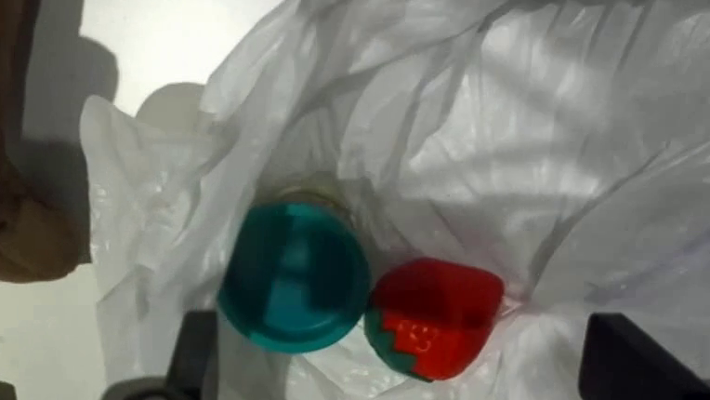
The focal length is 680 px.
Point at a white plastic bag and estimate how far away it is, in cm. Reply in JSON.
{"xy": [562, 87], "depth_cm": 23.5}
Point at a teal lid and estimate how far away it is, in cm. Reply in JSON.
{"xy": [294, 292], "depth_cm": 21.9}
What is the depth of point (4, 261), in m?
0.251
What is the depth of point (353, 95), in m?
0.238
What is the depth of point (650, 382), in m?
0.131
